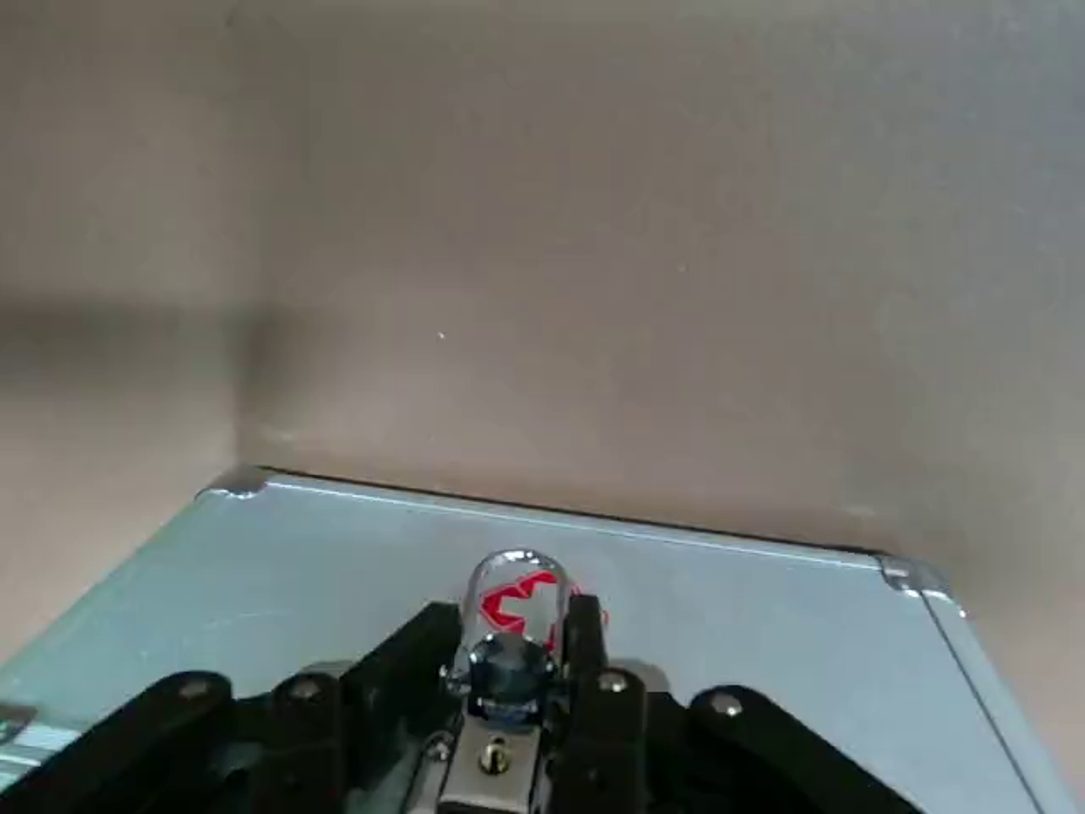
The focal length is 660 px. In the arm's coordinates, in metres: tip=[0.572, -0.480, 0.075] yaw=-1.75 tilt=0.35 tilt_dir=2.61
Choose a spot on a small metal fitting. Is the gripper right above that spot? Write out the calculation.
Small metal fitting: pixel (507, 670)
Where the gripper would land: (510, 629)
Gap right in the picture ≈ 0.004 m
Gap up in the picture ≈ 0.010 m, after correcting for the viewing angle (in raw pixels, the point is below the landing spot)
Picture right, in the arm's axes = (cos(yaw), sin(yaw)) = (cos(-1.75), sin(-1.75)) = (-0.178, -0.984)
Picture up, in the arm's axes = (-sin(yaw), cos(yaw)) = (0.984, -0.178)
Move = gap right × picture right + gap up × picture up = 0.004 × (-0.178, -0.984) + 0.010 × (0.984, -0.178) = (0.009, -0.006) m
Goal = tip + move = (0.572, -0.480) + (0.009, -0.006) = (0.581, -0.486) m
Distance to move = √(0.009² + (-0.006)²) = 0.011 m
Lined up (within 0.02 m)? 0.011 < 0.02, so yes
